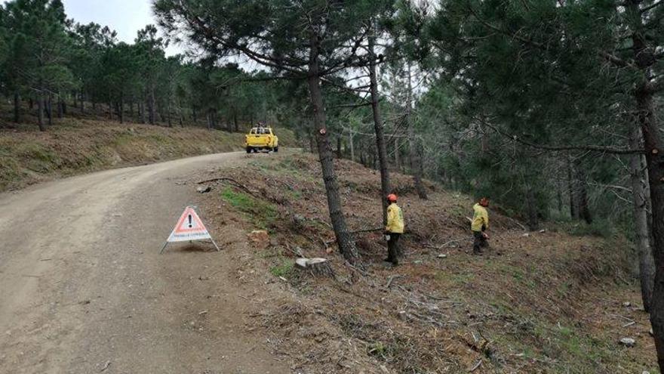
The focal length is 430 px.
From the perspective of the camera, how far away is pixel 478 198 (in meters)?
18.4

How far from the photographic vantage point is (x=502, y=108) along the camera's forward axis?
811cm

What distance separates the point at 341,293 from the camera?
7.10m

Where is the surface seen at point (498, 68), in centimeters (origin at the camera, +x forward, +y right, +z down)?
(704, 271, -193)

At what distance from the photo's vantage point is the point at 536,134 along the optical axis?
7906mm

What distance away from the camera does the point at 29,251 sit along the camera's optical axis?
820 cm

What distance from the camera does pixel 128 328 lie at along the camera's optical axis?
5645 millimetres

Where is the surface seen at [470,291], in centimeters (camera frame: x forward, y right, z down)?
(990, 317, 238)

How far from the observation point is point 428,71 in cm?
979

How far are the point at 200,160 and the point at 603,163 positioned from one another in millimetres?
18626

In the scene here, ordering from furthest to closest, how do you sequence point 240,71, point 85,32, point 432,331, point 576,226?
point 85,32 → point 576,226 → point 240,71 → point 432,331

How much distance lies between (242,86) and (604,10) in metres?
7.53

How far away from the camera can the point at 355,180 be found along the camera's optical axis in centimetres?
2183

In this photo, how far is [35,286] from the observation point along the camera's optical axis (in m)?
6.75

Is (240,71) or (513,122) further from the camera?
(240,71)

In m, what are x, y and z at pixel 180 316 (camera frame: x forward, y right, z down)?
(6.02, -2.11, 1.80)

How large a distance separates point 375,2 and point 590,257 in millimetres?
13022

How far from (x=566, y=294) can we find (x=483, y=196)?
608 cm

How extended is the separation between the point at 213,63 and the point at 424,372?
7760 millimetres

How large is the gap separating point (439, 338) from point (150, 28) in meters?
46.6

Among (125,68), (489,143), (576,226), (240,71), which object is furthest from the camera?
(125,68)

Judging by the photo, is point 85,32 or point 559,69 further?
point 85,32

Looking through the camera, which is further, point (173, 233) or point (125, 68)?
point (125, 68)
